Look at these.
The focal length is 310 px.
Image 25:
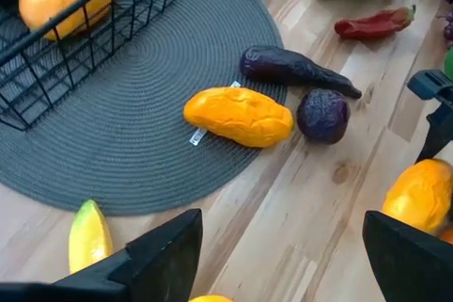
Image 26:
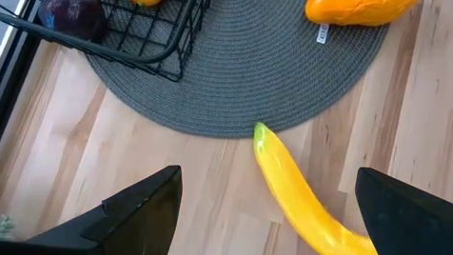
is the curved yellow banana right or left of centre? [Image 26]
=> right
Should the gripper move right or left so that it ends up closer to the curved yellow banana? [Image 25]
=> left
